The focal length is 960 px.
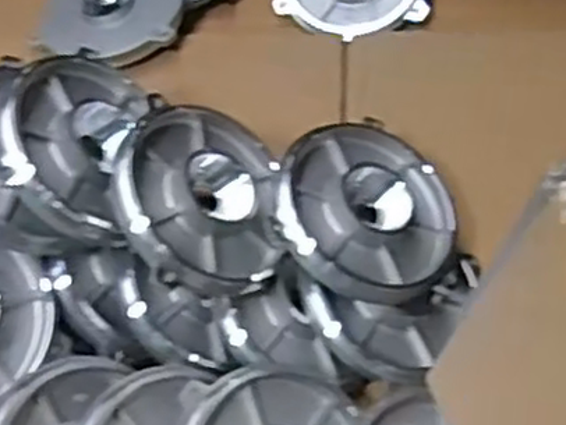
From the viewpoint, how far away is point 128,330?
0.537 metres

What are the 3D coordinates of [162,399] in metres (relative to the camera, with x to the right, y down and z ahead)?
(-0.062, 0.097, 0.504)

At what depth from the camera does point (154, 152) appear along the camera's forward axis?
529 mm

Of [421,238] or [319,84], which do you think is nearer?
[421,238]

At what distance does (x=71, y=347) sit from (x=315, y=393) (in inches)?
5.32

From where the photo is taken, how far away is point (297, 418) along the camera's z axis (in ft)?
1.684

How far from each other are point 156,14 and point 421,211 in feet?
0.945

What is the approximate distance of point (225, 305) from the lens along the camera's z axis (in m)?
0.542

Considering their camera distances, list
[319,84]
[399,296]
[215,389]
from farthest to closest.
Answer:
1. [319,84]
2. [399,296]
3. [215,389]

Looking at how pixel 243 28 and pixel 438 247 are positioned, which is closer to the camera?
pixel 438 247

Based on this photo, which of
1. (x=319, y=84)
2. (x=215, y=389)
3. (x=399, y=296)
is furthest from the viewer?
(x=319, y=84)

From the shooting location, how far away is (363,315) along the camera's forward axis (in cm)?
55.4

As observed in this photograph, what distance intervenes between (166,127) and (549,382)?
26.1cm

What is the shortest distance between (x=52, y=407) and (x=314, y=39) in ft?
1.255

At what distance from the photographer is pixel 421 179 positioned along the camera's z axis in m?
0.581

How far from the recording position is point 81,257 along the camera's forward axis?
55.6cm

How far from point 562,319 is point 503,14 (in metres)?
0.516

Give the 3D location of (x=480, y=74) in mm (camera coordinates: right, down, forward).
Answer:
(179, -125, 869)

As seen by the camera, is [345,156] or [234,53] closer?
[345,156]

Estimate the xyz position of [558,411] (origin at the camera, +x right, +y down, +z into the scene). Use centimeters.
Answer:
(10.7, 7.7, 38.1)

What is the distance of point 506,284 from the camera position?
0.400 m

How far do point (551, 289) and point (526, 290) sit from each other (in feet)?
0.041

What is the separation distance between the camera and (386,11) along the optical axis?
75.5 centimetres
